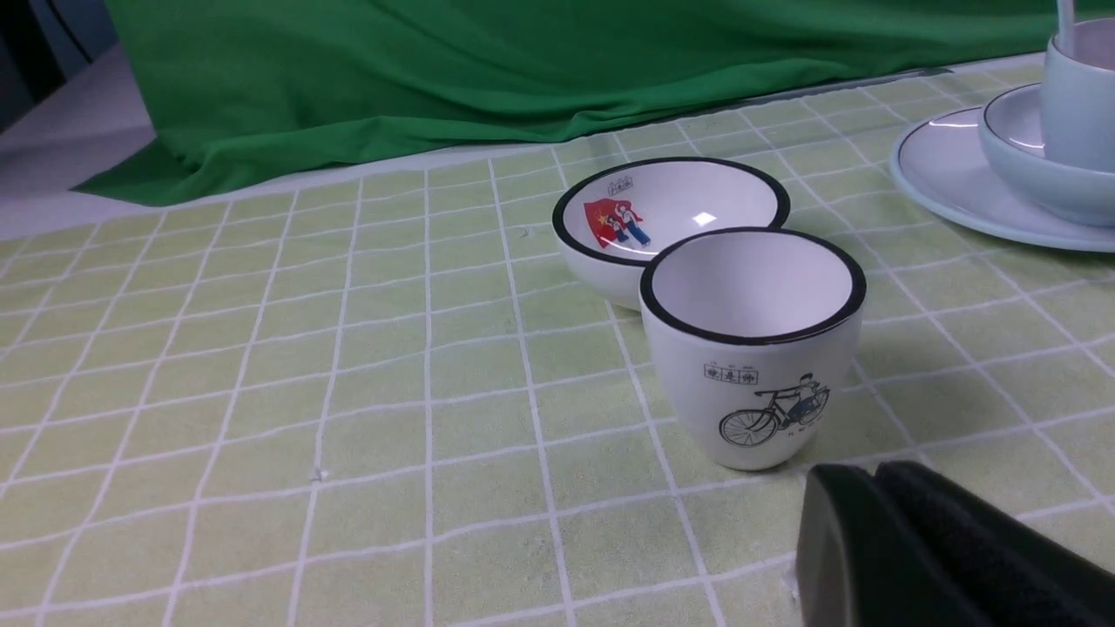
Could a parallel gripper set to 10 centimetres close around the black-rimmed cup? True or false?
true
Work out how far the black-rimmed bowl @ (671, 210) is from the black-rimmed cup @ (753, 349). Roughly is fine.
about 19 centimetres
